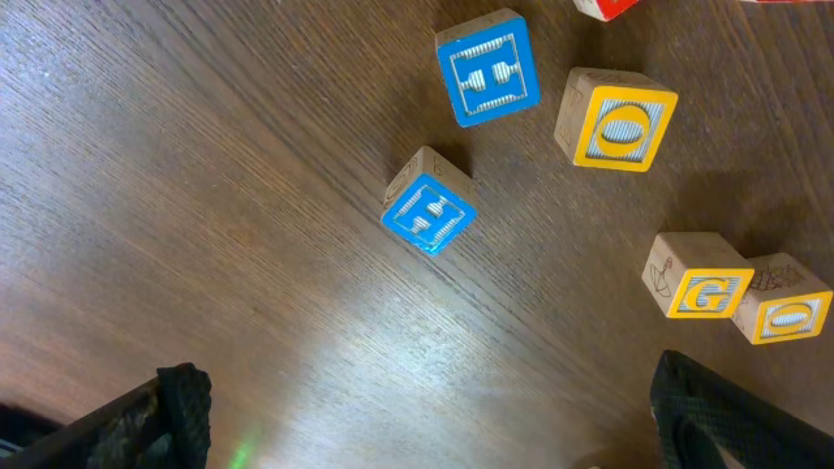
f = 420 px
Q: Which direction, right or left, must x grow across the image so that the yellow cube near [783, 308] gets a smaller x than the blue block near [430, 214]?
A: left
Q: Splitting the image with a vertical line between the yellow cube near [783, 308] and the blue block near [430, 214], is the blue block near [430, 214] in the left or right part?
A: left
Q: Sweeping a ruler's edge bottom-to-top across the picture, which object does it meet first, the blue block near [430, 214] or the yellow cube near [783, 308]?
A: the yellow cube
